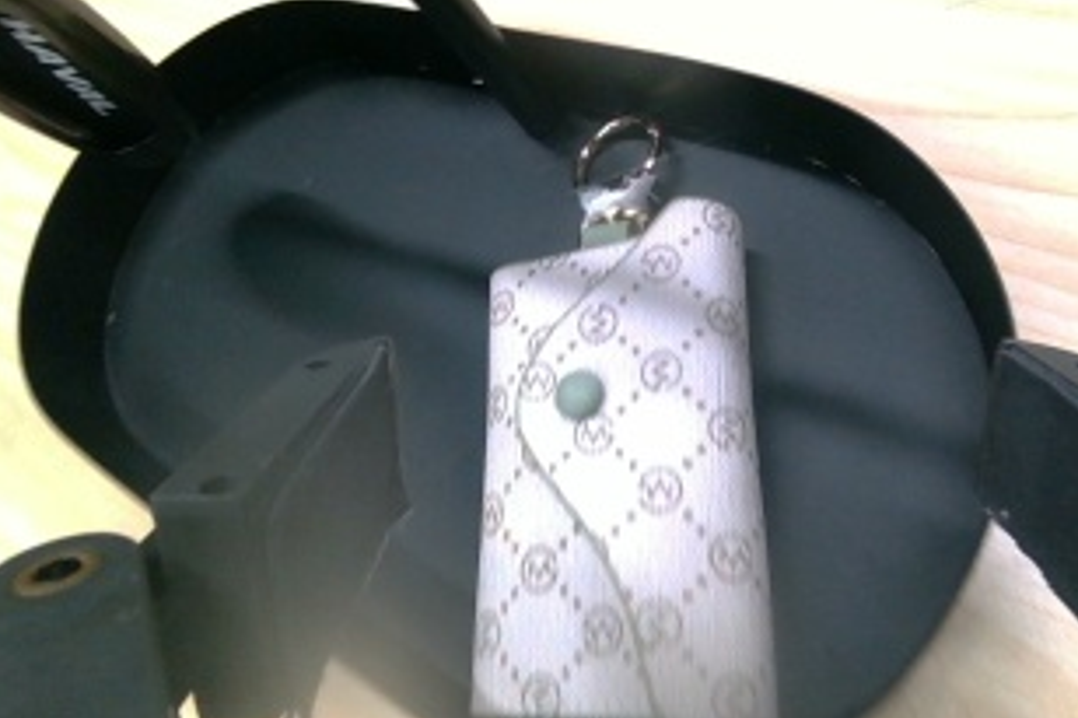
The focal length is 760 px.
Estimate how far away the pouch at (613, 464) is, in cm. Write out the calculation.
Actual size: about 5.7 cm
Endpoints: (488, 464), (757, 464)
Apparent size = 757 - 488 = 269 px
Depth = focal length * actual size / apparent size = 760 * 5.7 / 269 = 16.1 cm
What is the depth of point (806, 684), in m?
0.149
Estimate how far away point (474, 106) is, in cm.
23.9
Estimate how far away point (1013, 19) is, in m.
0.188
